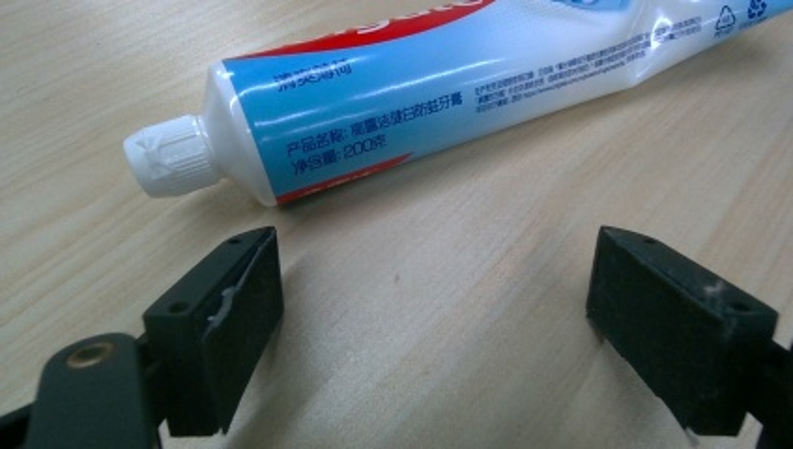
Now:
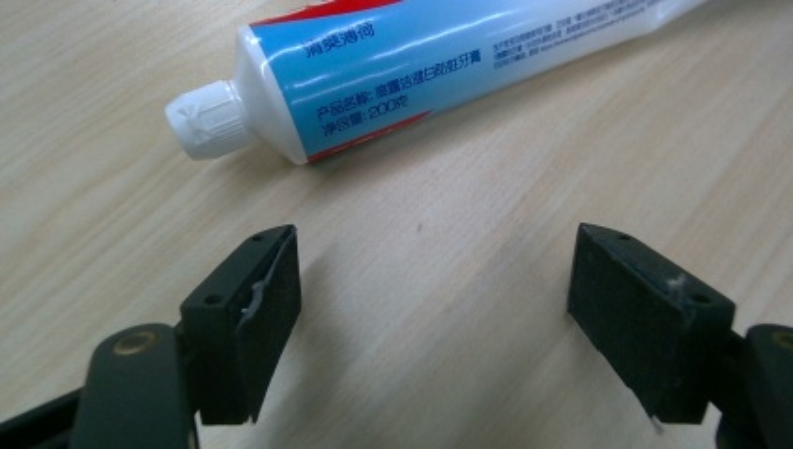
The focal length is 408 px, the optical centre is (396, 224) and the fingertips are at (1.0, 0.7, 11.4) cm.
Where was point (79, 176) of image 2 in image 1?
[24, 214]
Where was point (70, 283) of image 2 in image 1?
out of view
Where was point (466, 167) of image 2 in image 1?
[448, 215]
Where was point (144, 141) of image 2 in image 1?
[106, 180]
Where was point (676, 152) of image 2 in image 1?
[666, 205]
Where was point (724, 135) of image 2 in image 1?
[714, 189]
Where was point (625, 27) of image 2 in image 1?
[607, 79]
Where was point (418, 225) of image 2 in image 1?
[395, 276]
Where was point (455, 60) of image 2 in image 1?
[436, 101]
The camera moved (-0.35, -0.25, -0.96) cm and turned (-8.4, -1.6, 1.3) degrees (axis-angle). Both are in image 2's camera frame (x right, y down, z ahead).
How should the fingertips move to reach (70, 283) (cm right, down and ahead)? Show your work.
Same point in image 1: out of view, so can't triangulate
Depth by eye ~ 12.2 cm
Right of the camera ~ -9.9 cm
Down from the camera ~ 1.8 cm
From the fingertips = (right, down, depth) - fingertips = (-9.9, 1.8, 12.2) - (1.0, 0.7, 11.4) = (-10.9, 1.1, 0.8) cm
Would closing now pinch that exact spot? no
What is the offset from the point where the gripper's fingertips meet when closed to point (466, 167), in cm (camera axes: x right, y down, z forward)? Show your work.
Same point in image 1: (448, 215)
Lens distortion: small
With the camera's turn undone = (448, 215) rotated by (8.4, 1.6, -1.3) degrees = (460, 153)
Shift in y = 153 - 167 = -14 px
Pixels from centre = 153 - 224 = -71 px
Depth = (focal length * move down - pixels from centre * move ahead) / shift = (408 * (-0.25) - (-71) * (-0.96)) / (-14) = (-102 - 68.16) / (-14) = -170.16 / (-14) = 12.2 cm
Right of the camera = (x - centre x) * depth / focal length = (466 - 396) * 12.2 / 408 = 2.1 cm
Down from the camera = (y - centre y) * depth / focal length = (167 - 224) * 12.2 / 408 = -1.7 cm
From the fingertips = (right, down, depth) - fingertips = (2.1, -1.7, 12.2) - (1.0, 0.7, 11.4) = (1.1, -2.4, 0.8) cm
Would closing now pinch that exact spot? no
